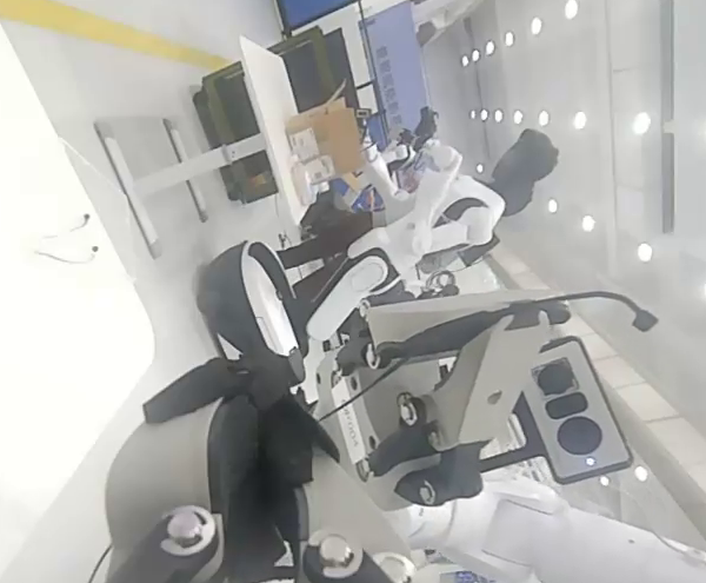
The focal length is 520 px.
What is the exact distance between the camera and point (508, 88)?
7.370 metres

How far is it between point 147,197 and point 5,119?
5.987 feet

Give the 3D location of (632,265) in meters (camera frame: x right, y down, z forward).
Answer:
(2.919, -0.143, 6.401)

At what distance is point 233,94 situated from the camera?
3.042 m

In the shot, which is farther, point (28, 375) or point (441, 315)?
point (28, 375)

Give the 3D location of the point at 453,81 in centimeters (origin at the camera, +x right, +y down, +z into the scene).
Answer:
(110.2, -236.2, 741.1)

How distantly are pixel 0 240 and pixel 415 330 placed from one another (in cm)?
36.5

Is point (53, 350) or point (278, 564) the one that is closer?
point (278, 564)

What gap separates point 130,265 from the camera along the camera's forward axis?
1.838 metres

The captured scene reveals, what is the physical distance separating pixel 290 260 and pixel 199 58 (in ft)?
4.491

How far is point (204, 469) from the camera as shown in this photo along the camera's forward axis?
0.329 ft

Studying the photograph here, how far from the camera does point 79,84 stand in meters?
1.896

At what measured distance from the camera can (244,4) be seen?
521.0 cm

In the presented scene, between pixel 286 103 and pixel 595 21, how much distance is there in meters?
5.375

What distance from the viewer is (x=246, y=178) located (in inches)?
130.50

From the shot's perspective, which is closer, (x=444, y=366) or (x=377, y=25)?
(x=444, y=366)

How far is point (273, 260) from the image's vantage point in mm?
2625
